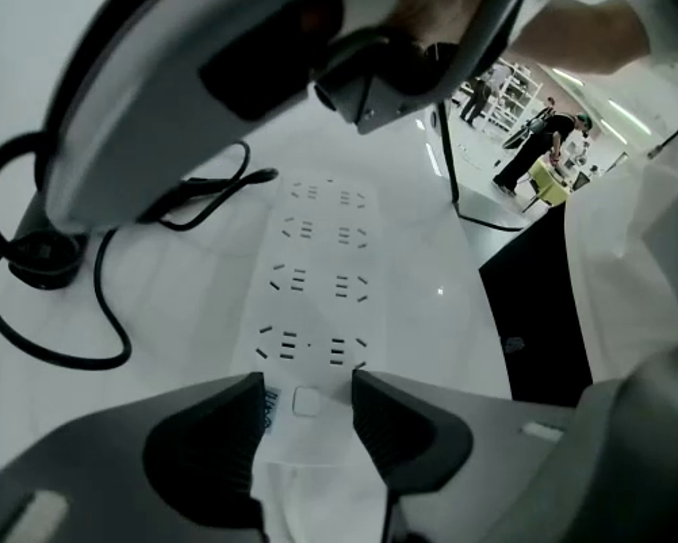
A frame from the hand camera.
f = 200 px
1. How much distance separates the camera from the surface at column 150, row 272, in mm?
about 134 millimetres
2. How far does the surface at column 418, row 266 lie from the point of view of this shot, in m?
about 0.209 metres
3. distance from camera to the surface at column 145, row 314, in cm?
about 12.0 centimetres
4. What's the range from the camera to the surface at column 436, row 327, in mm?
about 182 millimetres
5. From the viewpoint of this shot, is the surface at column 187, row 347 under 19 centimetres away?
yes
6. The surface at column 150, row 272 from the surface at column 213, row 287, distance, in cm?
about 6.3 centimetres
